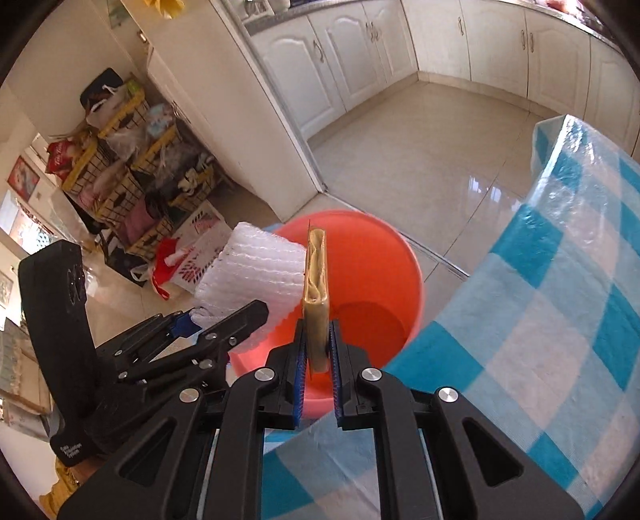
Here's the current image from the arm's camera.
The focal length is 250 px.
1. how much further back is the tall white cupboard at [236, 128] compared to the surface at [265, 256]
20.9 in
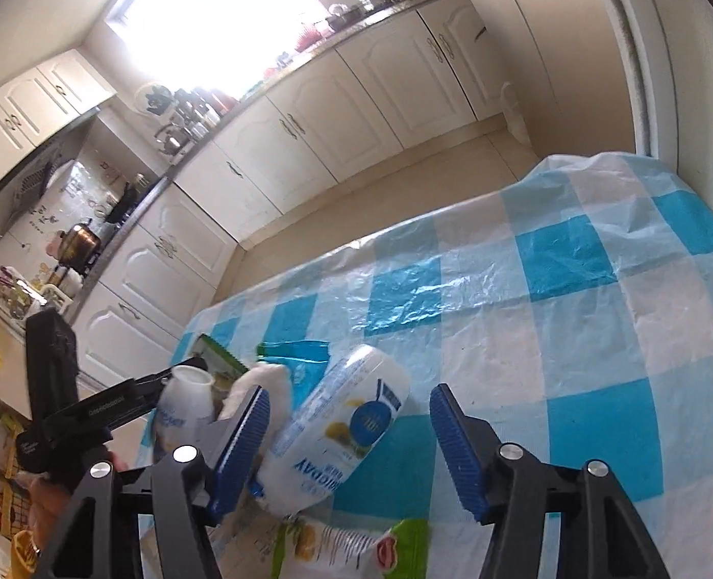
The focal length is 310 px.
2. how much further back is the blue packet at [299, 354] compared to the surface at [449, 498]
3.5 in
